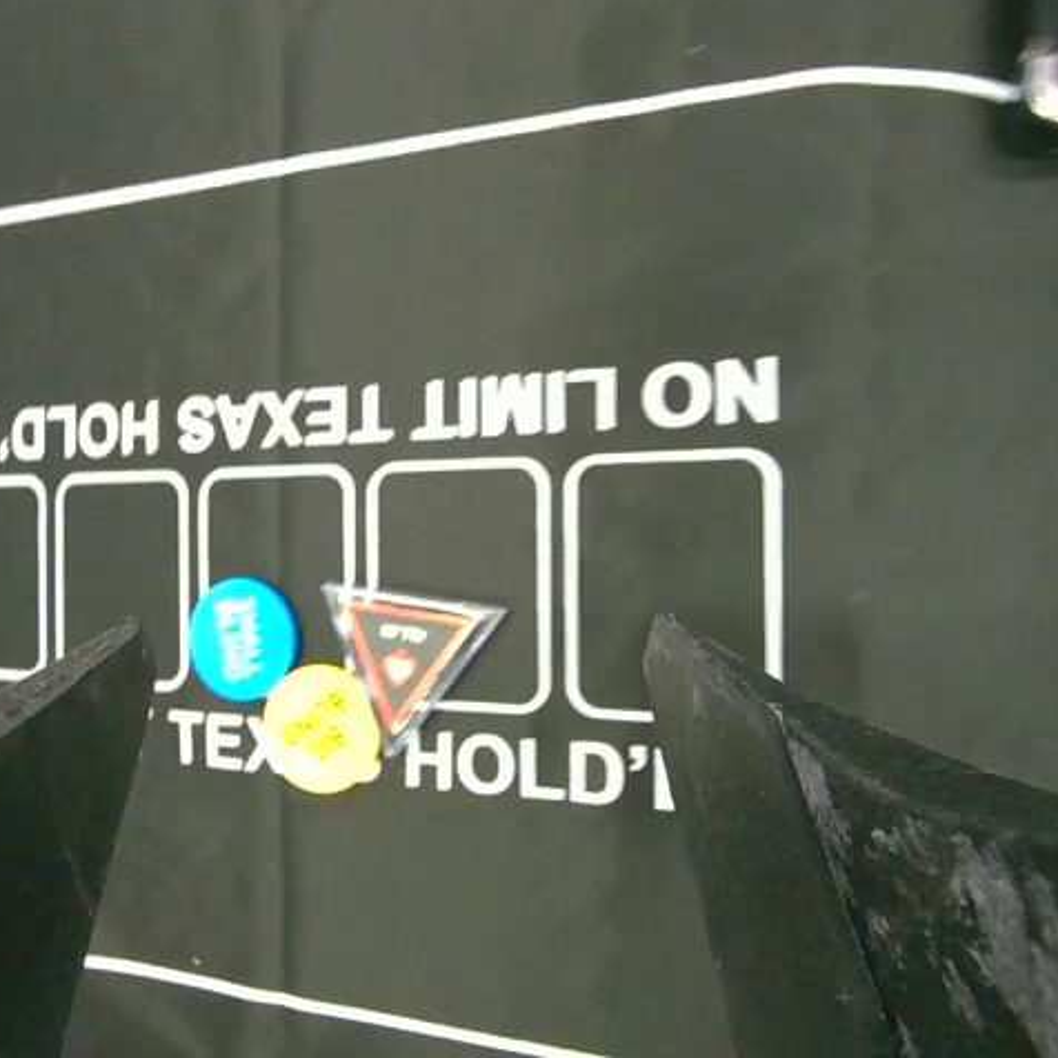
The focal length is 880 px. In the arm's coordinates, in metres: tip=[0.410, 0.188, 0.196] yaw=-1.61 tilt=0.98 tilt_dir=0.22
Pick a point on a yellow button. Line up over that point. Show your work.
Yellow button: pixel (321, 725)
Spot straight below the gripper: (593, 610)
Gap right in the picture ~ -0.109 m
Gap up in the picture ~ -0.045 m
Picture right, in the arm's axes = (cos(yaw), sin(yaw)) = (cos(-1.61), sin(-1.61)) = (-0.039, -0.999)
Picture up, in the arm's axes = (-sin(yaw), cos(yaw)) = (0.999, -0.039)
Move = gap right * picture right + gap up * picture up = -0.109 * (-0.039, -0.999) + (-0.045) * (0.999, -0.039) = (-0.041, 0.111) m
New position = tip + move = (0.410, 0.188) + (-0.041, 0.111) = (0.369, 0.299) m
Distance to move = sqrt((-0.041)**2 + 0.111**2) = 0.118 m
Already lined up (within 0.02 m)? 0.118 >= 0.02, so no
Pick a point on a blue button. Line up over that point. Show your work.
Blue button: pixel (241, 623)
Spot straight below the gripper: (593, 610)
Gap right in the picture ~ -0.145 m
Gap up in the picture ~ -0.005 m
Picture right, in the arm's axes = (cos(yaw), sin(yaw)) = (cos(-1.61), sin(-1.61)) = (-0.039, -0.999)
Picture up, in the arm's axes = (-sin(yaw), cos(yaw)) = (0.999, -0.039)
Move = gap right * picture right + gap up * picture up = -0.145 * (-0.039, -0.999) + (-0.005) * (0.999, -0.039) = (0.001, 0.145) m
New position = tip + move = (0.410, 0.188) + (0.001, 0.145) = (0.411, 0.333) m
Distance to move = sqrt(0.001**2 + 0.145**2) = 0.145 m
Already lined up (within 0.02 m)? 0.145 >= 0.02, so no
